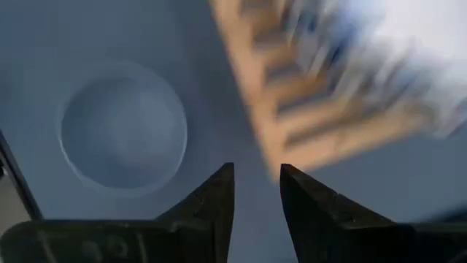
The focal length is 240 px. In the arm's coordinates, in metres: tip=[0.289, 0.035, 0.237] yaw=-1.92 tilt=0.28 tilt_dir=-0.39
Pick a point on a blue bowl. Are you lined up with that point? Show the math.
Blue bowl: pixel (122, 135)
Spot straight below the gripper: (240, 132)
Gap right in the picture ~ -0.175 m
Gap up in the picture ~ -0.005 m
Picture right, in the arm's axes = (cos(yaw), sin(yaw)) = (cos(-1.92), sin(-1.92)) = (-0.342, -0.940)
Picture up, in the arm's axes = (-sin(yaw), cos(yaw)) = (0.940, -0.342)
Move = gap right * picture right + gap up * picture up = -0.175 * (-0.342, -0.940) + (-0.005) * (0.940, -0.342) = (0.055, 0.166) m
Goal = tip + move = (0.289, 0.035) + (0.055, 0.166) = (0.344, 0.201) m
Distance to move = sqrt(0.055**2 + 0.166**2) = 0.175 m
Lined up (within 0.02 m)? 0.175 >= 0.02, so no
